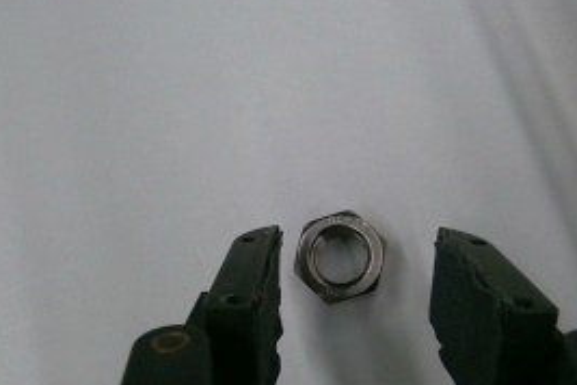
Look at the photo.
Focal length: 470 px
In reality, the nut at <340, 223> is 22mm wide.
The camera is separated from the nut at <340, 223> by 121mm.
